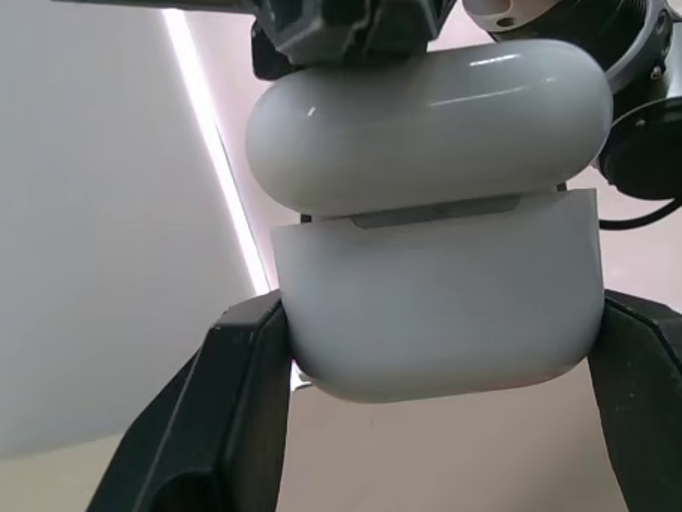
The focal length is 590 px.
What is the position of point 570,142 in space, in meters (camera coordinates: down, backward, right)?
(-0.015, -0.077, 0.030)

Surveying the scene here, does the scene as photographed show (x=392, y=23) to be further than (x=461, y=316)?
No

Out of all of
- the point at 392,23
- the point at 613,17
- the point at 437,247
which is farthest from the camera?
the point at 613,17

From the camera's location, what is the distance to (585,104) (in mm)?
76

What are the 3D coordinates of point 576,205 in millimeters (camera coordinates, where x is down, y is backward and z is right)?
(-7, -84, 34)

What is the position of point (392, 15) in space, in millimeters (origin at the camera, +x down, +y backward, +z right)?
(-25, -62, 5)

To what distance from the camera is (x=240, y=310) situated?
93 mm

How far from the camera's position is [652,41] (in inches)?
9.56

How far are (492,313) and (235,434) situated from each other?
0.041m

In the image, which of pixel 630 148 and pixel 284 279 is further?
pixel 630 148

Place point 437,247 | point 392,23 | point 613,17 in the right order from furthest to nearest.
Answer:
point 613,17
point 437,247
point 392,23

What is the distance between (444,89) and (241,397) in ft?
0.151

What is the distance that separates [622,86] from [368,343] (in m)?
0.224

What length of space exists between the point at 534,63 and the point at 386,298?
1.49 inches

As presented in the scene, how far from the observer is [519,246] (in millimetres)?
84

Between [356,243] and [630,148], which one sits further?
[630,148]

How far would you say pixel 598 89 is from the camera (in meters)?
0.078

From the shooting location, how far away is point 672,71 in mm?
251

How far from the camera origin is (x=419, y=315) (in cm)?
8.6

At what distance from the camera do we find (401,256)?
85 millimetres

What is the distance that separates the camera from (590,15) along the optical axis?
237 millimetres

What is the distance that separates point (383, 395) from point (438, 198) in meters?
0.031
